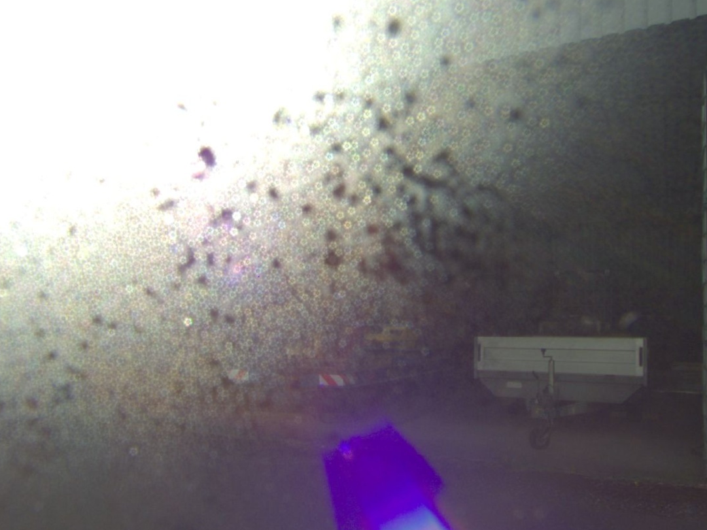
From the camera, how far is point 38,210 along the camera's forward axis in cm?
2020

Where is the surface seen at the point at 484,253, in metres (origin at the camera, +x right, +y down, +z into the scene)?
(4.14, -0.32, 21.27)

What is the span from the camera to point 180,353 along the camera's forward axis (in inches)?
406

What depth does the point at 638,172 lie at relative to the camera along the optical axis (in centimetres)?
1554

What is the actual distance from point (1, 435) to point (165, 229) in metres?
15.5

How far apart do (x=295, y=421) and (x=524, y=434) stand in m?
2.93

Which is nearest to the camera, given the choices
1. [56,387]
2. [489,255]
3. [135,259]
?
[56,387]

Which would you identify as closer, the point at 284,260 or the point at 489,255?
the point at 284,260

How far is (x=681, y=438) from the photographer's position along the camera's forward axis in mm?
7934

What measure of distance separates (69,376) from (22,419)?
1770 millimetres

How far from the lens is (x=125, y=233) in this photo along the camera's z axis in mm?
23240

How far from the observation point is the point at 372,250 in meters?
22.9

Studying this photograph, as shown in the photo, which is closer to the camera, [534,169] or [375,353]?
[375,353]

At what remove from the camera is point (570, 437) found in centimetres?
793

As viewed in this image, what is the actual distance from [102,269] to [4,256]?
4265 millimetres

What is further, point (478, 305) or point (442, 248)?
point (442, 248)

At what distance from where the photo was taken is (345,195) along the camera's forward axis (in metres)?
17.8

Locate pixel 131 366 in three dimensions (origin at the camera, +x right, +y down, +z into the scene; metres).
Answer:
(-3.59, 1.57, 10.01)

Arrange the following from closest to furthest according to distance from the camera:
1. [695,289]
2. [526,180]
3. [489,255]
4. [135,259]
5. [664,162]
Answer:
[664,162] < [526,180] < [695,289] < [489,255] < [135,259]

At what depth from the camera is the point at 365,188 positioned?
16.9 m

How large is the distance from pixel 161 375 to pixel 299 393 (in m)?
3.46

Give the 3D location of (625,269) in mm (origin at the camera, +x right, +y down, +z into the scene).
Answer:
(7742, 163, 19549)

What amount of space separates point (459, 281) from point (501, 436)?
45.3ft
